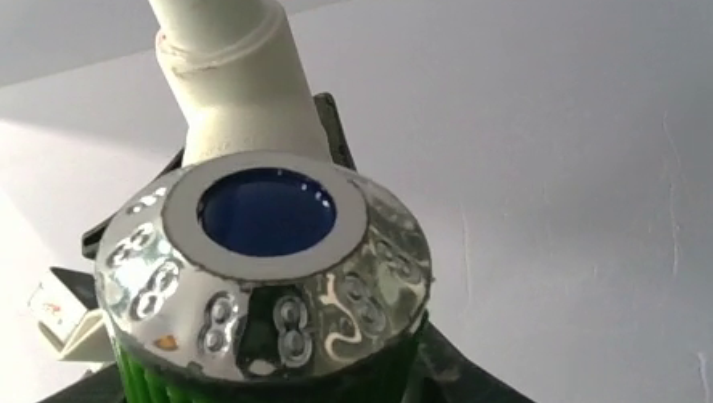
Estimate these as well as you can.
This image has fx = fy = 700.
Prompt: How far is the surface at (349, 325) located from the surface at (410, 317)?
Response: About 0.009 m.

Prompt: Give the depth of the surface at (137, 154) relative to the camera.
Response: About 0.795 m.

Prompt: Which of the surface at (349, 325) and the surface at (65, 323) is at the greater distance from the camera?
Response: The surface at (65, 323).

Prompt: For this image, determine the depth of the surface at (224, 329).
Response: About 0.076 m.

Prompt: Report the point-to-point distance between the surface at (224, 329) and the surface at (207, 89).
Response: About 0.097 m.

